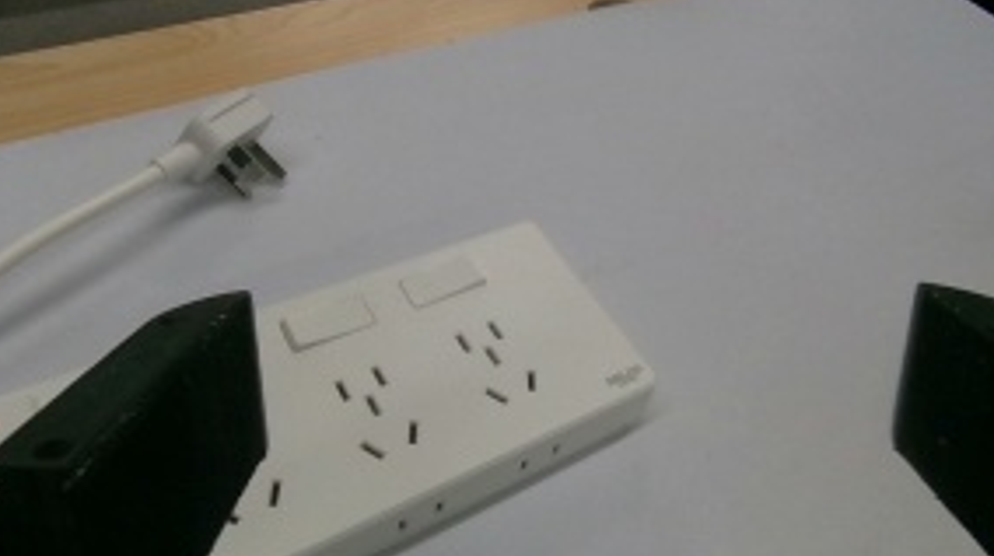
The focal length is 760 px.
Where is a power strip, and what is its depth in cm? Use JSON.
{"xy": [456, 372], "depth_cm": 25.2}
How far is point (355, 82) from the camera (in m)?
0.386
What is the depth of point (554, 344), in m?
0.266
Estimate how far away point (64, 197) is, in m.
0.310
